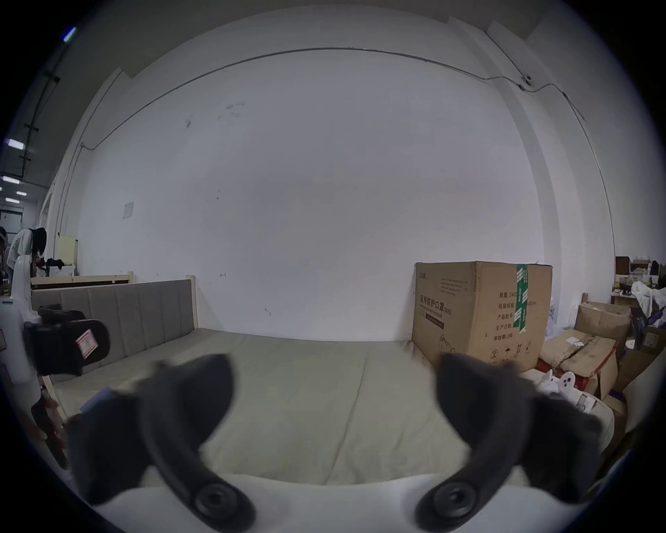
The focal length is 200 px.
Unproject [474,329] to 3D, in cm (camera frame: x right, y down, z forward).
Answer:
(49.9, 22.1, 55.8)

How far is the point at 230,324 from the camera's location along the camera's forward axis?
1.199 metres

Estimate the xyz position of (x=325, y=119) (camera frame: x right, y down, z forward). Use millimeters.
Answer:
(-54, -1070, 1170)

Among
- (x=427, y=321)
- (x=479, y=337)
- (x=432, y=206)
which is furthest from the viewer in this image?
(x=432, y=206)

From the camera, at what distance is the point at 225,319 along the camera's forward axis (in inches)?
47.26

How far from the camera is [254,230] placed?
1194mm

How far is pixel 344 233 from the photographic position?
1.174 meters

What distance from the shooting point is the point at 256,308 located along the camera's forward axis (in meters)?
1.193

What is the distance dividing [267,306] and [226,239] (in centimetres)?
53.5

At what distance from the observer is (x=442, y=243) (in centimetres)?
114.4

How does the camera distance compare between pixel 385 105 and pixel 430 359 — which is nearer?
pixel 430 359

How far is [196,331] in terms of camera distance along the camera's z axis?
1.097 metres

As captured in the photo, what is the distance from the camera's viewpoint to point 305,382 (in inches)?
26.63

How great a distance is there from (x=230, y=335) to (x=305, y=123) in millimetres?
1559

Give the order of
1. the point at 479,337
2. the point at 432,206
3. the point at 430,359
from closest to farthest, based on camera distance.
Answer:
1. the point at 479,337
2. the point at 430,359
3. the point at 432,206

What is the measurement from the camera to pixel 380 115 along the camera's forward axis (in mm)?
1149

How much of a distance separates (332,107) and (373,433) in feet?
5.978

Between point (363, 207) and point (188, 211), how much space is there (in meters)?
1.295

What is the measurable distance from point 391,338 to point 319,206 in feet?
3.089

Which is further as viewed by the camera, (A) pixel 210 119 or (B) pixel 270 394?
(A) pixel 210 119

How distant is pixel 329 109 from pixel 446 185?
1.018m

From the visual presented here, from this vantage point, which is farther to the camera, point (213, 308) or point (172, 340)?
point (213, 308)

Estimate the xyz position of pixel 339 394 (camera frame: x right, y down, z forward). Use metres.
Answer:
(0.022, 0.455, 0.607)
